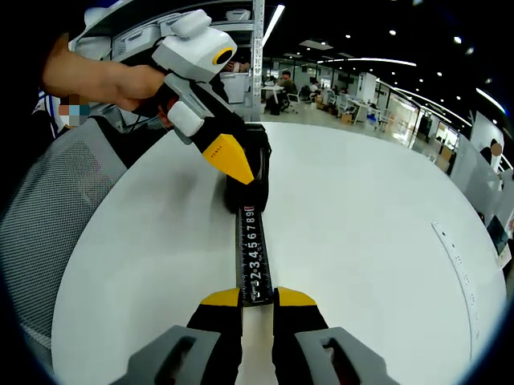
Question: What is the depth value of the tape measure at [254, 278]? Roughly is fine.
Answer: 0.12 metres

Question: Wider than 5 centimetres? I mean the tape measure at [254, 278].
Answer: No

